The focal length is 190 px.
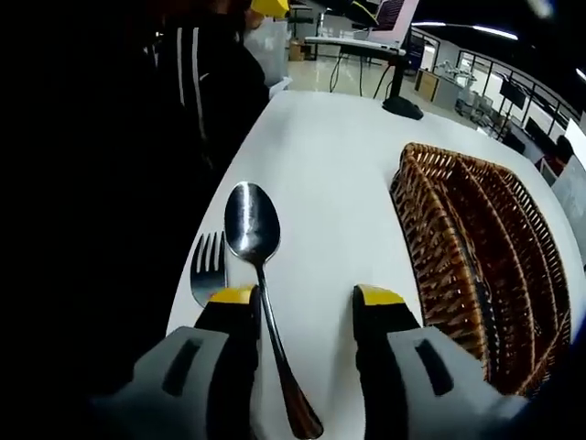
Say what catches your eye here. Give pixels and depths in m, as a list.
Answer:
- woven basket (439, 229): 0.108 m
- white worktop (330, 174): 0.205 m
- fork (209, 266): 0.123 m

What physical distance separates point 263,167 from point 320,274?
0.134 meters

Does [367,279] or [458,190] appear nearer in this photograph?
[367,279]

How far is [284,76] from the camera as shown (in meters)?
0.782

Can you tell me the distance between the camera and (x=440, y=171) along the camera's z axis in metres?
0.186

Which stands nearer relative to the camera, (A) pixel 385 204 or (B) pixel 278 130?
(A) pixel 385 204

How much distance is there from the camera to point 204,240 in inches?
5.71

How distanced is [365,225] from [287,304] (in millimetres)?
91

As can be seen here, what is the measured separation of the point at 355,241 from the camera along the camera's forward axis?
15.0 centimetres

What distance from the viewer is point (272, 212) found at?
0.151 meters

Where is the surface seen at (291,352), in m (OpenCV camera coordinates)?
(-0.007, 0.091, 0.093)

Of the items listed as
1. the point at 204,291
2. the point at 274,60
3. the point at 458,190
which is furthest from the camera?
the point at 274,60

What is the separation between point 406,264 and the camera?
0.135 meters

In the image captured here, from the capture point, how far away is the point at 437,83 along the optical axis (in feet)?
10.353

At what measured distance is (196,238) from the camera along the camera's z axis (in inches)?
5.76

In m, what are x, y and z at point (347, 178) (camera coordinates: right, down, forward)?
(0.047, -0.028, 0.202)

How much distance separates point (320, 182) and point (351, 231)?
2.48 inches

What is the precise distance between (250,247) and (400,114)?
41.1cm
